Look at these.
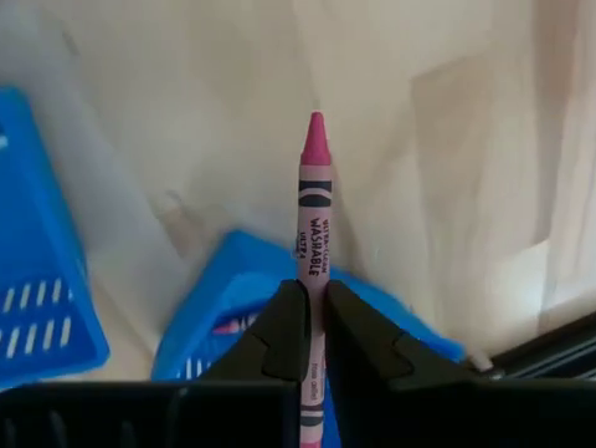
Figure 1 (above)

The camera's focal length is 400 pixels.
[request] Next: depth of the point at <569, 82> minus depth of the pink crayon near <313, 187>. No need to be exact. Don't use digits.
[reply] twelve centimetres
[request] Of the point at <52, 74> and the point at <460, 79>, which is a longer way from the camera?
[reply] the point at <460, 79>
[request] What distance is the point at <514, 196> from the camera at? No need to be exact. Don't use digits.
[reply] twenty-five centimetres
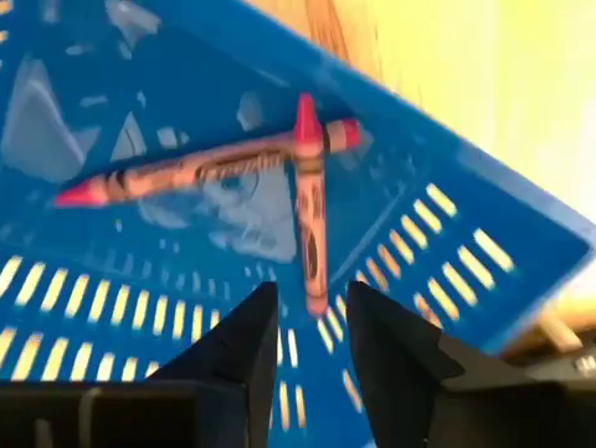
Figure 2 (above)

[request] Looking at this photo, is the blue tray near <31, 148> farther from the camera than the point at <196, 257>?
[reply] no
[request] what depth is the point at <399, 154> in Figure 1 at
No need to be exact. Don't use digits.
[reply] twenty-one centimetres
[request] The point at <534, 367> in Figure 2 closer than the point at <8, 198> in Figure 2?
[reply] no
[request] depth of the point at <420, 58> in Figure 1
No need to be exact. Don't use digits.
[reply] nineteen centimetres
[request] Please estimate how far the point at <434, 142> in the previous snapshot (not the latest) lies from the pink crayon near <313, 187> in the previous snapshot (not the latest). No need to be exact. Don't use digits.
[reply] fourteen centimetres
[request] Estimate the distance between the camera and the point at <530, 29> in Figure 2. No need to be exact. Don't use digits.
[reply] twelve centimetres
